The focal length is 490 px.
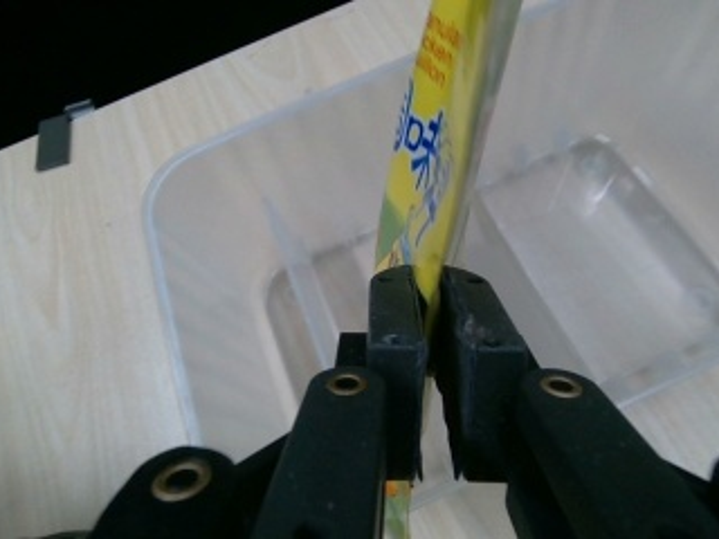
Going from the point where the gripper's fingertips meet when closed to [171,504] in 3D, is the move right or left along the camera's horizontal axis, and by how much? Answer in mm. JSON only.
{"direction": "left", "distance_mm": 33}

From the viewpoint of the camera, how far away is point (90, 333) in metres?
0.268

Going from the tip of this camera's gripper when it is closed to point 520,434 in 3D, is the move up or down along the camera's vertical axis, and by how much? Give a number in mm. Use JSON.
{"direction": "down", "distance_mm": 17}

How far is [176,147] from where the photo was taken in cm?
31.9

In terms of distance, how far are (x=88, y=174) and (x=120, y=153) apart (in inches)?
0.92

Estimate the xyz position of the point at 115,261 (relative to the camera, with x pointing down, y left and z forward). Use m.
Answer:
(-0.005, 0.141, 0.287)

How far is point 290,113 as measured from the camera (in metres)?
0.196

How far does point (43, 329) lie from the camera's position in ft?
0.896

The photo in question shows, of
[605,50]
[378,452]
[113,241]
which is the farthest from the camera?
[113,241]

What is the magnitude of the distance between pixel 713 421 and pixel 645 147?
0.456 feet

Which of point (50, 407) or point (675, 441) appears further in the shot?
point (50, 407)

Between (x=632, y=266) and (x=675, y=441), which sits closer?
(x=675, y=441)

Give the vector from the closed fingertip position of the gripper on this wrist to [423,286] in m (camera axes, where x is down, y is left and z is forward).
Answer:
(-0.003, 0.000, -0.015)

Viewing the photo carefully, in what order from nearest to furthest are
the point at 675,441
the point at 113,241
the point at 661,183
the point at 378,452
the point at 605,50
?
the point at 378,452
the point at 675,441
the point at 605,50
the point at 661,183
the point at 113,241

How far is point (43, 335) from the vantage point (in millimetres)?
271

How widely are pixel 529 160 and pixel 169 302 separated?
20.5 centimetres

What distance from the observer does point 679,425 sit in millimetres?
203

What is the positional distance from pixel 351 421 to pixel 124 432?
0.218m

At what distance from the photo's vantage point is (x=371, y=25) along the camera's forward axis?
0.347 m

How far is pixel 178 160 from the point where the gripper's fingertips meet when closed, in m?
0.123

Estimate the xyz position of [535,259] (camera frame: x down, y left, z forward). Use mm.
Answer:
(-5, -90, 247)

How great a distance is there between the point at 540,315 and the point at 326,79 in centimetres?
20.8

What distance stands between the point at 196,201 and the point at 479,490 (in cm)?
16.9

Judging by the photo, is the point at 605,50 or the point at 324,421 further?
the point at 605,50

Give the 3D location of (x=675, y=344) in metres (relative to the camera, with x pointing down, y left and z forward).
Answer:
(0.035, -0.145, 0.218)

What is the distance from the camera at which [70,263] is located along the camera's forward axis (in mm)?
291

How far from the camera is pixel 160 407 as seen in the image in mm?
243
